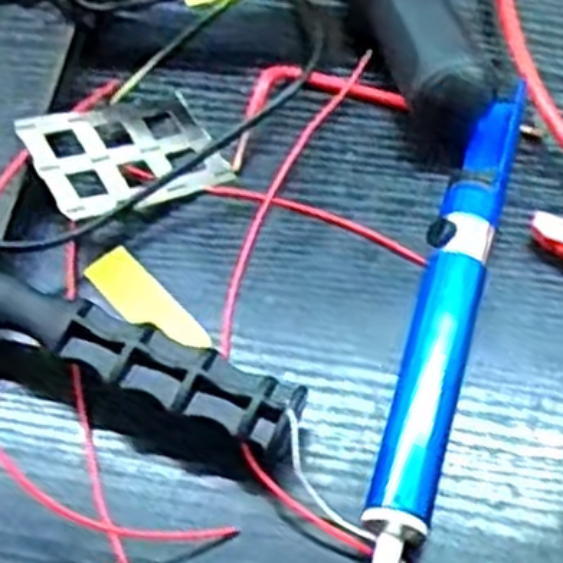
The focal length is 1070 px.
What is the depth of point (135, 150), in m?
0.36
